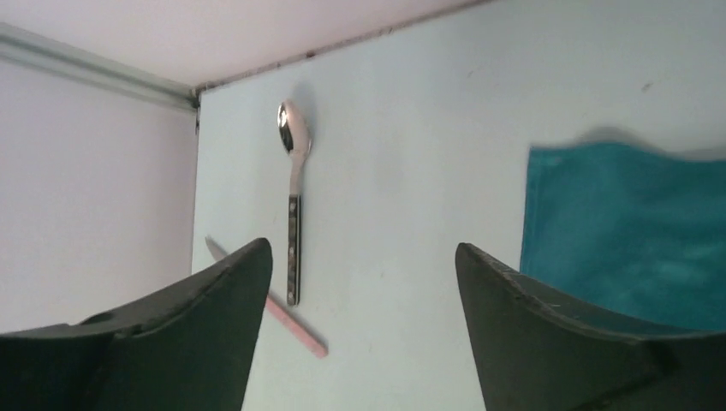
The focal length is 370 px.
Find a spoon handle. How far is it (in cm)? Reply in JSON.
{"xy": [295, 200], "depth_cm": 38.5}
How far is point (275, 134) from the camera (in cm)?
41.8
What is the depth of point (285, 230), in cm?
40.0
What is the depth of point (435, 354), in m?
0.29
